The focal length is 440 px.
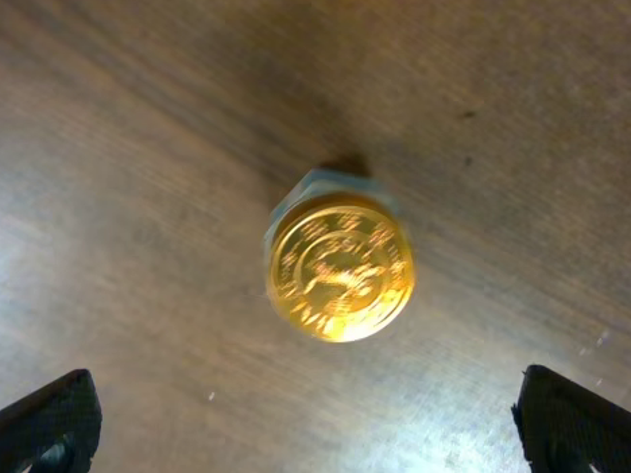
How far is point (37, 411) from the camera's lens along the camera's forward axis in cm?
7.5

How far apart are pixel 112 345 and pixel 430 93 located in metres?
0.16

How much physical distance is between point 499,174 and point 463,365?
0.08 m

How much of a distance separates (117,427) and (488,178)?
0.18 m

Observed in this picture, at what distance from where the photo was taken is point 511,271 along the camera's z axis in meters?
0.17

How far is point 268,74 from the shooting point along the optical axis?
0.495 feet

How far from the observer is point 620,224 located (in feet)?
0.55

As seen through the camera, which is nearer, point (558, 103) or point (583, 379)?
point (558, 103)

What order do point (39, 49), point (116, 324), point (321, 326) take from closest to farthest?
point (321, 326)
point (39, 49)
point (116, 324)

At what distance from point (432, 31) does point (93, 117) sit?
122 mm

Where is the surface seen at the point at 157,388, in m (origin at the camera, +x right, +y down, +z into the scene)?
(-0.067, 0.064, 0.183)

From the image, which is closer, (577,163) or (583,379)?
(577,163)

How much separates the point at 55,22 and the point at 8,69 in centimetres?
2.4

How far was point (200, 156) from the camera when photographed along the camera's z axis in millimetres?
158

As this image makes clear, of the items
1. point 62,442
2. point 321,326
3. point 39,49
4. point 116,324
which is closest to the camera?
point 62,442

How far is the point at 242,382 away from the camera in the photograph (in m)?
0.18

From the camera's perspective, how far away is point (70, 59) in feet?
0.49

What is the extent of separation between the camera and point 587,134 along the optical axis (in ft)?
0.52

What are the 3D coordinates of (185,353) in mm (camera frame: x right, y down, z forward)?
(-53, 48, 179)

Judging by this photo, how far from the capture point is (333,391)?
0.18 metres

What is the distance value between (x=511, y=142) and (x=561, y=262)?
0.173 ft

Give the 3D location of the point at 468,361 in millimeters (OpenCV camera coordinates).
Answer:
(64, 52, 182)

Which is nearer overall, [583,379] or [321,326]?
[321,326]
